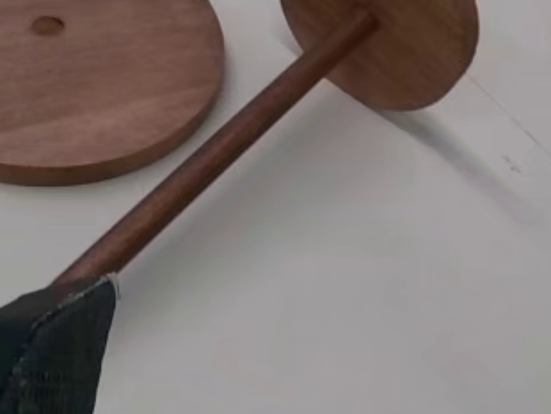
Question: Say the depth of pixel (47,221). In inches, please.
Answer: 10 inches

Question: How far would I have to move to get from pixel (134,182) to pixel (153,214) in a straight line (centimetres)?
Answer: 5 centimetres

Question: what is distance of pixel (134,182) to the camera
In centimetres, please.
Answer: 26 centimetres

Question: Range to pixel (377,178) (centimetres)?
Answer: 30 centimetres

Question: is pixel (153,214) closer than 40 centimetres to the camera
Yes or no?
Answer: Yes

